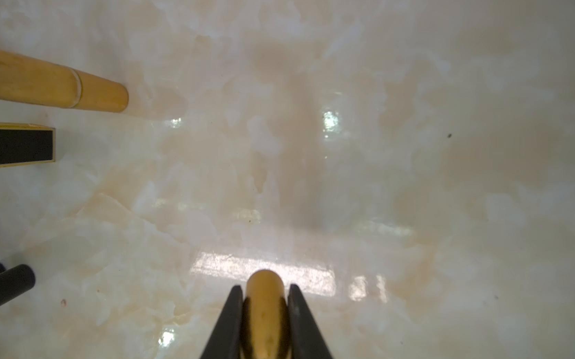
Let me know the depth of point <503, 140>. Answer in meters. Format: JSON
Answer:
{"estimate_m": 0.124}
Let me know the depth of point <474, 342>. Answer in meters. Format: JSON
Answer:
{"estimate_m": 0.141}
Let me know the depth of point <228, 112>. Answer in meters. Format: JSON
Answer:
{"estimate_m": 0.132}
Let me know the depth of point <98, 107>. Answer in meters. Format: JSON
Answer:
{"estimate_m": 0.119}
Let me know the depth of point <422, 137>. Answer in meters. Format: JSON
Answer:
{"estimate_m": 0.127}
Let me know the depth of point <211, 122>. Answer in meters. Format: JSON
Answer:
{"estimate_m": 0.134}
